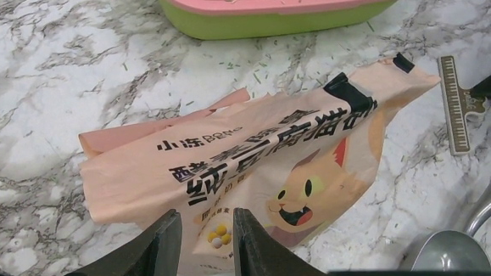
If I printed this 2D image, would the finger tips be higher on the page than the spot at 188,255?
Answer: Yes.
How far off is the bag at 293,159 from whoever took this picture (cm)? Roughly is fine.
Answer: The camera is 24 centimeters from the bag at 293,159.
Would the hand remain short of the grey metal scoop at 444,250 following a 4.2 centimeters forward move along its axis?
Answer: Yes.
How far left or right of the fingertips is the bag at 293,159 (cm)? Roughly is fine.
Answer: From here, 6 centimeters right.
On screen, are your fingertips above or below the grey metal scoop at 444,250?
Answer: In the shot, the fingertips are above the grey metal scoop at 444,250.
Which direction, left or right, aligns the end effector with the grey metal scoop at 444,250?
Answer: right
